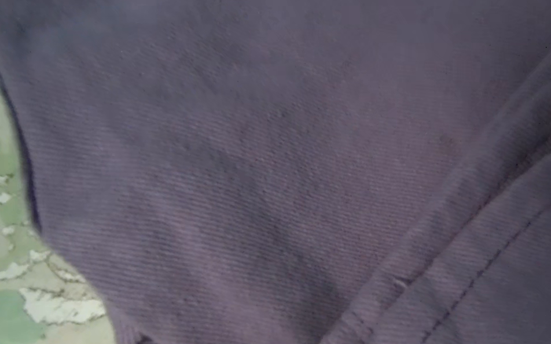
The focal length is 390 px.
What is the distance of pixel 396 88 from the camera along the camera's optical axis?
12.1 centimetres

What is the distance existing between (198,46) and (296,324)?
0.273ft

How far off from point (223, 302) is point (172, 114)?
5.1cm

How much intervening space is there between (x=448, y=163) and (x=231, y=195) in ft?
0.20

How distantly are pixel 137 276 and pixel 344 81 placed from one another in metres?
0.08

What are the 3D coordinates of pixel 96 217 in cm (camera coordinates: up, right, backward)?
(-1.2, -4.3, -11.6)

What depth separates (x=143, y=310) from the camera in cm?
10.7

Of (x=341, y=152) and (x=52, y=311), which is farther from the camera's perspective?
(x=52, y=311)

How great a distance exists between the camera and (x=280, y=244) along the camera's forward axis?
0.353 ft

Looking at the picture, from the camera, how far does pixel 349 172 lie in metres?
0.12

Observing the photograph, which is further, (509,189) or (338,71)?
(338,71)

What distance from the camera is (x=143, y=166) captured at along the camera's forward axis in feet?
0.39

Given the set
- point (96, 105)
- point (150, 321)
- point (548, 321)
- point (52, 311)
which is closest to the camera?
point (548, 321)

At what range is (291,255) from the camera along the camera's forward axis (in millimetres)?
107

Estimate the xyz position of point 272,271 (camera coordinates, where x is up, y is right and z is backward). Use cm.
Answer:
(-2.5, 0.0, -10.5)

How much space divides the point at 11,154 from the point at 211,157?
9.2 centimetres

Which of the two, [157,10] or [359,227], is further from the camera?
[157,10]

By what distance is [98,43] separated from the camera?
13.7 cm

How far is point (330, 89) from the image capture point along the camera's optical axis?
125 millimetres

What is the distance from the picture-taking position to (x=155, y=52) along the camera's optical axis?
0.13m

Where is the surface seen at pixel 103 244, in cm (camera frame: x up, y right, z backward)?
(-1.8, -4.1, -11.3)

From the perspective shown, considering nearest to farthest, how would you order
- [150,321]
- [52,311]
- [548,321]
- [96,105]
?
[548,321]
[150,321]
[96,105]
[52,311]

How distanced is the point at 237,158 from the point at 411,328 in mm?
64
